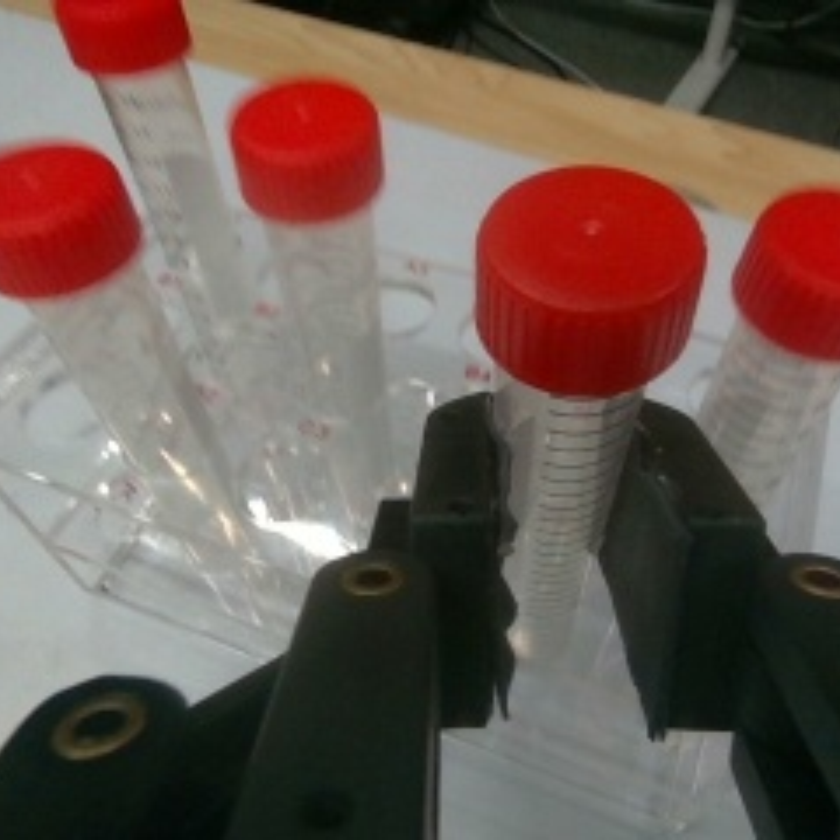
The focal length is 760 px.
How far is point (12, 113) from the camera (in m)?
0.33
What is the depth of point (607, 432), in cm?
7.5
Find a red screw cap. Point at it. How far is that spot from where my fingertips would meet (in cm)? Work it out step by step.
Where the fingertips would meet: pixel (538, 463), depth ≈ 11.2 cm
Red screw cap: pixel (127, 36), depth ≈ 12.7 cm
Ahead = object depth − fingertip depth = 12.7 − 11.2 = 1.5 cm
Right of the fingertips ≈ -6.8 cm
Down from the fingertips ≈ -7.1 cm
Straight-line distance = √(ahead² + right² + down²) = √(1.5² + (-6.8)² + (-7.1)²) = 9.9 cm
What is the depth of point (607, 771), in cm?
17.1
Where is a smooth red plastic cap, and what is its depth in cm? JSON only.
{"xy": [838, 264], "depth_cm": 8.6}
